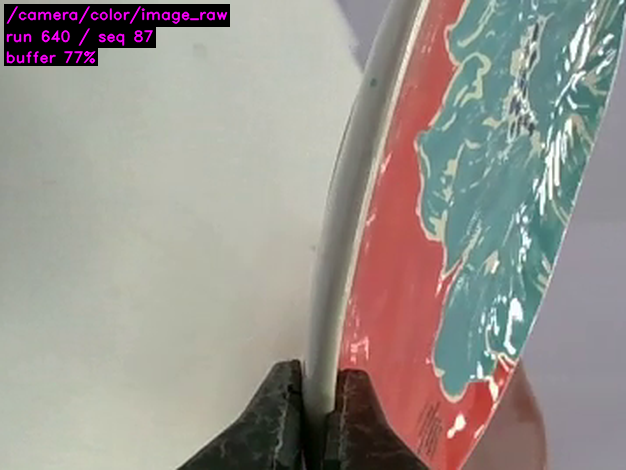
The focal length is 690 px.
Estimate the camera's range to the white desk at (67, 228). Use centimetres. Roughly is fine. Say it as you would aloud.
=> Thirty-six centimetres.
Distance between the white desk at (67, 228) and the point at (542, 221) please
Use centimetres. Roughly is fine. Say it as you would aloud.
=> Twenty-four centimetres.
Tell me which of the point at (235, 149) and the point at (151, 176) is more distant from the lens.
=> The point at (235, 149).
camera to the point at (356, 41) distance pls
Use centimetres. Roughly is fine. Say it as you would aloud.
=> Seventy-five centimetres.
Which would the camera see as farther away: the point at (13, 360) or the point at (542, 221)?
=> The point at (13, 360).
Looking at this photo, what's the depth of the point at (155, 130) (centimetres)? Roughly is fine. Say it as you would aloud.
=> Forty-three centimetres.
